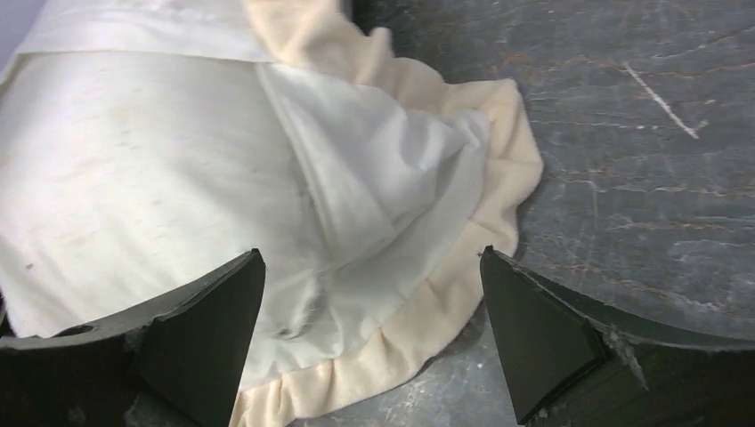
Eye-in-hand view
- Does the pillow at (133, 161) appear on the left or right relative to the tool tip?
1: left 2: right
- 1
- Is the pillow at (133, 161) still farther away than 4 inches along the line the tool tip is pointing?
1: No 2: Yes
- 1
